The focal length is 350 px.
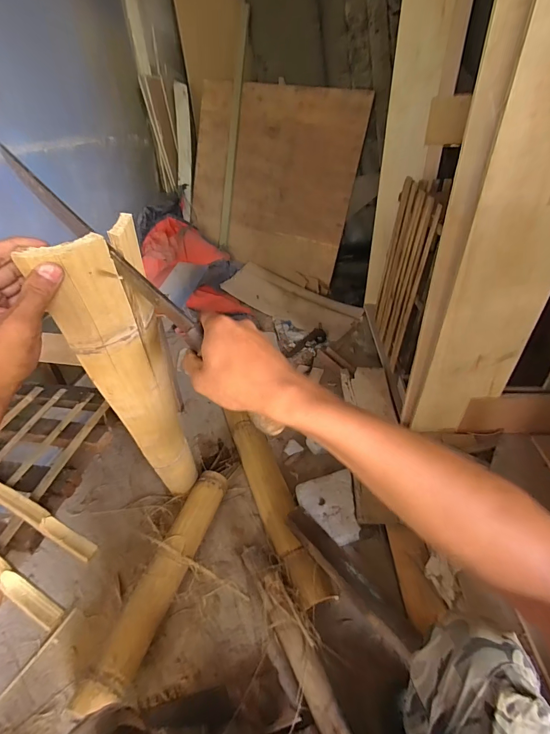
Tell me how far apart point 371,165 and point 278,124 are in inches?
25.52

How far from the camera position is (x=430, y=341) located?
1036 millimetres

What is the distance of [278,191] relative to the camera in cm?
216.3

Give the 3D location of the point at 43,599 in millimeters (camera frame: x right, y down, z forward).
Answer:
(-423, 423, 655)

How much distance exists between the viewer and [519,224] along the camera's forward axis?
78.7 centimetres

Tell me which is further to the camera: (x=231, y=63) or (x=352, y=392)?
(x=231, y=63)

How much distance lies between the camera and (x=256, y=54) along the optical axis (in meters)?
1.963

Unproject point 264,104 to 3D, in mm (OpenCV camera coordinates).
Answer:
(-61, -1557, 2035)

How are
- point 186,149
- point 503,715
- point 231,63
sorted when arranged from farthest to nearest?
1. point 186,149
2. point 231,63
3. point 503,715

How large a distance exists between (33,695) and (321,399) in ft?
3.433

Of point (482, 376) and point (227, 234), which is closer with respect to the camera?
point (482, 376)

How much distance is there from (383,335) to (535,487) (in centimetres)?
82.2

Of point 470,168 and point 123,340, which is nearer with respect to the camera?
point 123,340

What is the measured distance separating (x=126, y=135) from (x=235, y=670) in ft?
8.652

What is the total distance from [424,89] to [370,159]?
458mm

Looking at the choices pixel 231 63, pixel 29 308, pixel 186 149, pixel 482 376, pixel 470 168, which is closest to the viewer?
pixel 29 308

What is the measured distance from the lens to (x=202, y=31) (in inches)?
83.06

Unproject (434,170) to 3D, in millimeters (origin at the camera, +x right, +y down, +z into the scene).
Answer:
(725, -890, 1555)

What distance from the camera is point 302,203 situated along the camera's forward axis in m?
2.112

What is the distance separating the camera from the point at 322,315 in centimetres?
204.4

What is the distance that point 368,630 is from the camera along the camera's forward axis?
33.93 inches

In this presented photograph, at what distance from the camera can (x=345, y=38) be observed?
1769 mm

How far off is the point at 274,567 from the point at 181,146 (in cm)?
248.6
